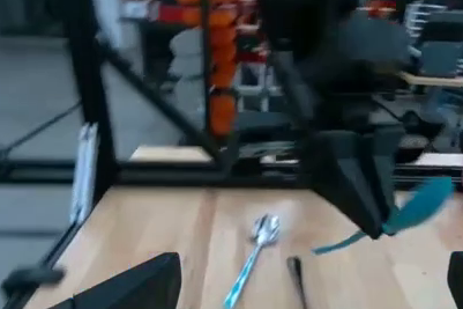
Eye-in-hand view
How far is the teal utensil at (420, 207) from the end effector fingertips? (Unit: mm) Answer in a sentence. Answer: Right now, the teal utensil at (420, 207) is 118 mm from the gripper tips.
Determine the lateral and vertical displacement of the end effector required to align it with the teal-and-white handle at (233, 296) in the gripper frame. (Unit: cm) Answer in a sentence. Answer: The in-plane displacement from the gripper axis to the teal-and-white handle at (233, 296) amounts to 6.0 cm to the left and 18.9 cm down.
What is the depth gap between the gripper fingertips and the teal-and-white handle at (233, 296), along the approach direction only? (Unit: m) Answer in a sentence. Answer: The axial distance from the jaws to the teal-and-white handle at (233, 296) is 0.256 m.
